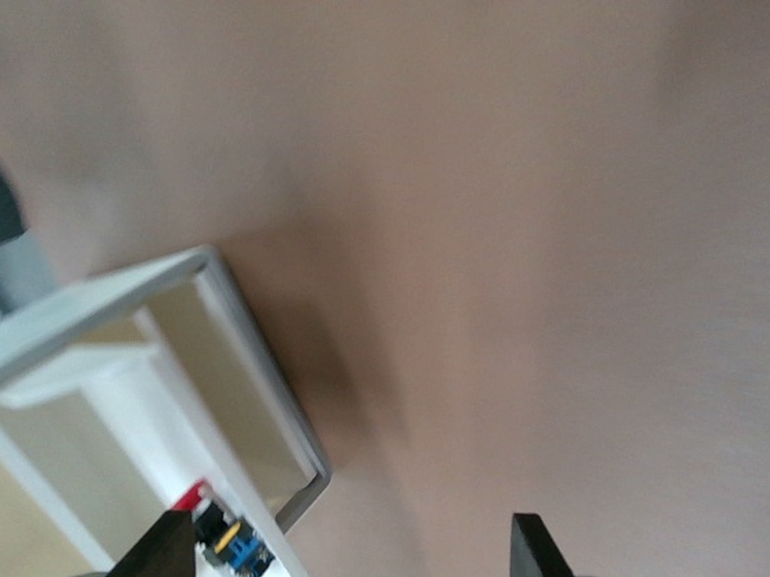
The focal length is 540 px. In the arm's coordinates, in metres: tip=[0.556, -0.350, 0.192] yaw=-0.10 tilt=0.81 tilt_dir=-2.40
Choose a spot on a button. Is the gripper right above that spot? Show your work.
Button: at (222, 537)
Where the gripper would land: (570, 270)
Error right in the picture ≈ -0.150 m
Error up in the picture ≈ -0.176 m
Picture right, in the arm's axes = (cos(yaw), sin(yaw)) = (cos(-0.10), sin(-0.10)) = (0.995, -0.100)
Picture up, in the arm's axes = (-sin(yaw), cos(yaw)) = (0.100, 0.995)
Move = error right × picture right + error up × picture up = -0.150 × (0.995, -0.100) + (-0.176) × (0.100, 0.995) = (-0.167, -0.160) m
Goal = tip + move = (0.556, -0.350) + (-0.167, -0.160) = (0.389, -0.510) m
Length of the move = √((-0.167)² + (-0.160)²) = 0.231 m
Lined up (within 0.02 m)? 0.231 ≥ 0.02, so no
